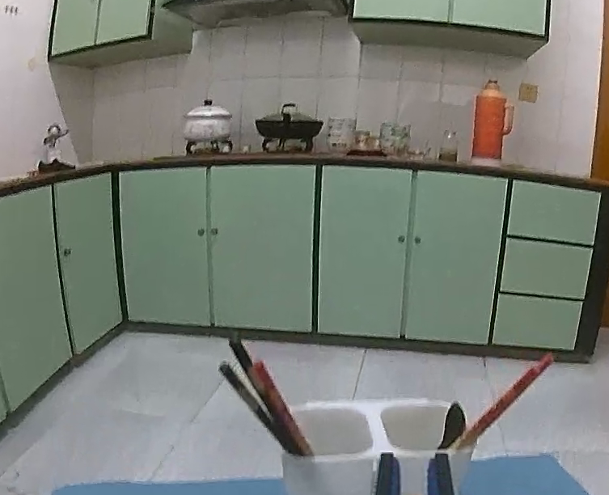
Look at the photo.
### ok so the surface at (428,326) and the surface at (573,412), which one is further away from the camera in this shot
Reply in plain English.
Measured from the camera, the farther of the surface at (428,326) and the surface at (573,412) is the surface at (428,326).

### Order the surface at (436,365) and the surface at (239,338) by distance to the camera: which is closest? Reply in plain English.
Checking the surface at (436,365) against the surface at (239,338), the one with less depth is the surface at (436,365).

### The surface at (246,39) is how far from the camera? Reply in plain English.
The distance between the lens and the surface at (246,39) is 244 cm.

### Please tell me the depth of the surface at (110,475) as seen from the camera. Reply in plain English.
Measured from the camera, the surface at (110,475) is 121 cm away.

### Find the depth of the surface at (552,451). Reply in plain English.
The surface at (552,451) is at a depth of 125 cm.

### What distance separates the surface at (436,365) from the surface at (239,338)? Reply in plain English.
From the surface at (436,365) to the surface at (239,338) it is 85 cm.

